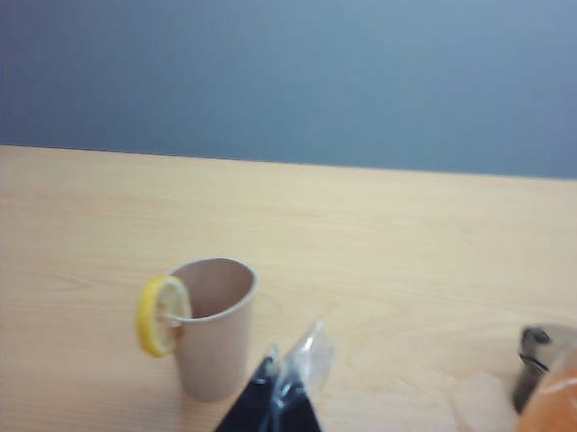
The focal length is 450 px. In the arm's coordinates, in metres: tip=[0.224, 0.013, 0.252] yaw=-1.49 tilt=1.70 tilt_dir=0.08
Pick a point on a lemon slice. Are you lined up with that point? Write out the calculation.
Lemon slice: pixel (160, 314)
Spot straight below the gripper: below the image
Gap right in the image ≈ -0.099 m
Gap up in the image ≈ 0.172 m
Image right, in the arm's axes = (cos(yaw), sin(yaw)) = (cos(-1.49), sin(-1.49)) = (0.081, -0.997)
Image up, in the arm's axes = (-sin(yaw), cos(yaw)) = (0.997, 0.081)
Move = gap right · image right + gap up · image up = -0.099 · (0.081, -0.997) + 0.172 · (0.997, 0.081) = (0.163, 0.113) m
Target = tip + move = (0.224, 0.013) + (0.163, 0.113) = (0.387, 0.126) m
Length of the move = √(0.163² + 0.113²) = 0.198 m
Lined up (within 0.02 m)? 0.198 ≥ 0.02, so no
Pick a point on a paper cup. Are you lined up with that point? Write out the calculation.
Paper cup: pixel (217, 329)
Spot straight below the gripper: below the image
Gap right in the image ≈ -0.066 m
Gap up in the image ≈ 0.184 m
Image right, in the arm's axes = (cos(yaw), sin(yaw)) = (cos(-1.49), sin(-1.49)) = (0.081, -0.997)
Image up, in the arm's axes = (-sin(yaw), cos(yaw)) = (0.997, 0.081)
Move = gap right · image right + gap up · image up = -0.066 · (0.081, -0.997) + 0.184 · (0.997, 0.081) = (0.178, 0.081) m
Target = tip + move = (0.224, 0.013) + (0.178, 0.081) = (0.402, 0.094) m
Length of the move = √(0.178² + 0.081²) = 0.196 m
Lined up (within 0.02 m)? 0.196 ≥ 0.02, so no
